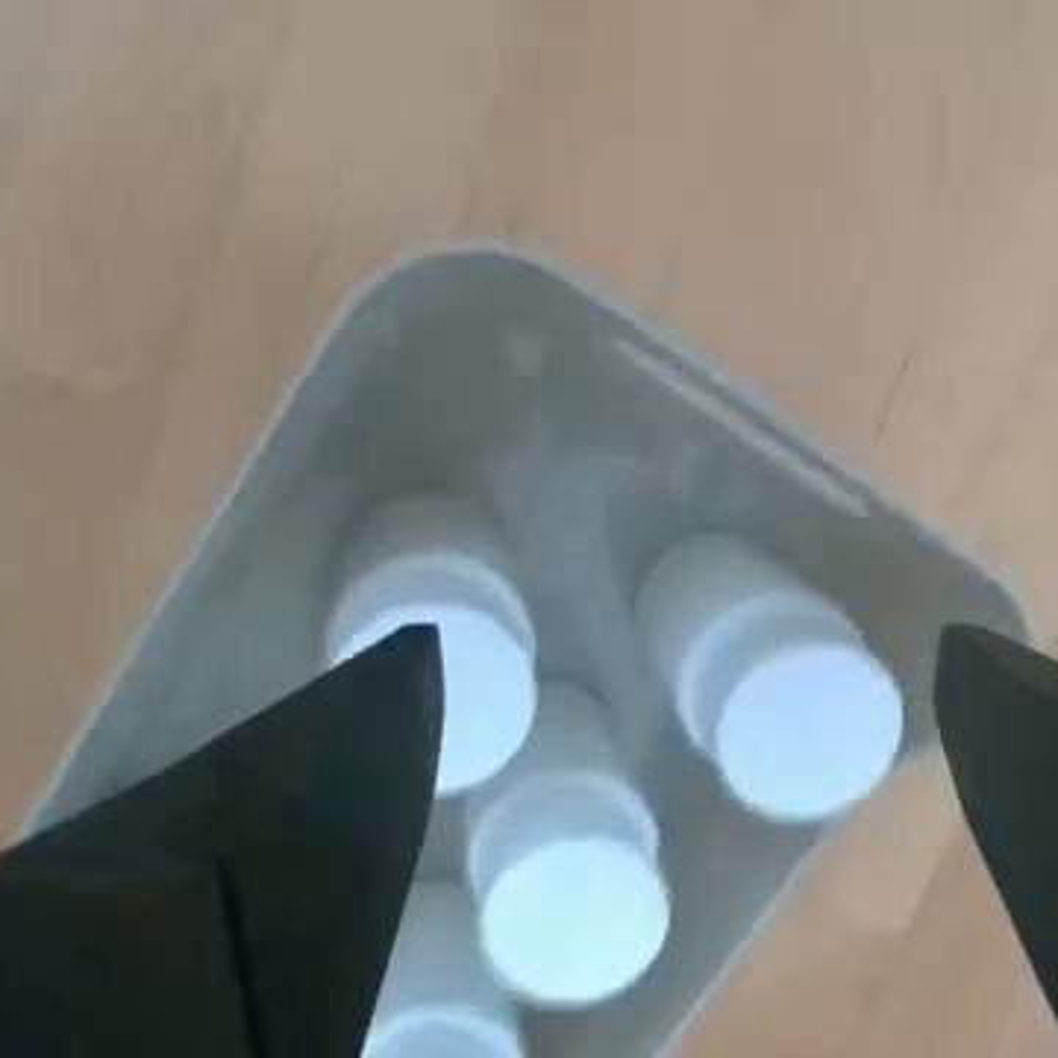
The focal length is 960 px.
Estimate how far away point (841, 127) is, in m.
0.219
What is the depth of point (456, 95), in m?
0.205
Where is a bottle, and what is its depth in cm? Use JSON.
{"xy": [786, 695], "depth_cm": 16.9}
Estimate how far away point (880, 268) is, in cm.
22.8
